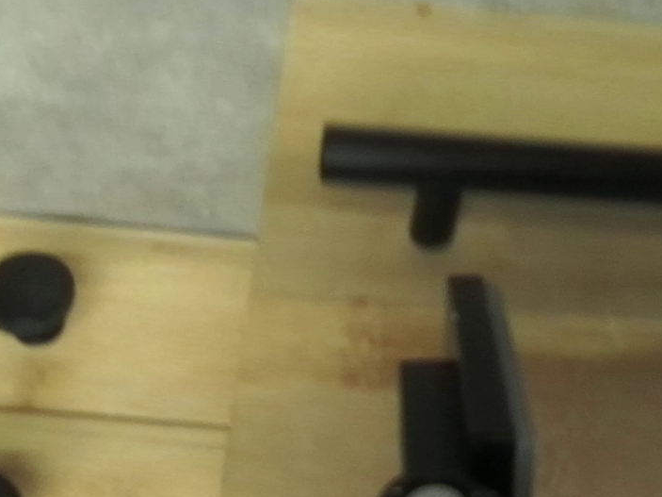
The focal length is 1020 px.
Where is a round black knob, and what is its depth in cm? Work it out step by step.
Position in the image: (26, 284)
Edge pixels: (7, 332), (47, 253)
Size in pixels = √((47 - 7)² + (332 - 253)²) = 89 px
Real size ≈ 2.9 cm
Depth = focal length · real size / size in pixels = 1020 · 2.9 / 89 = 33.2 cm
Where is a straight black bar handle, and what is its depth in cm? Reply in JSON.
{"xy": [441, 163], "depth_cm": 20.7}
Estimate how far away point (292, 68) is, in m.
0.255
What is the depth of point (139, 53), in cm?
29.3
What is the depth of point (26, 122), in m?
0.324
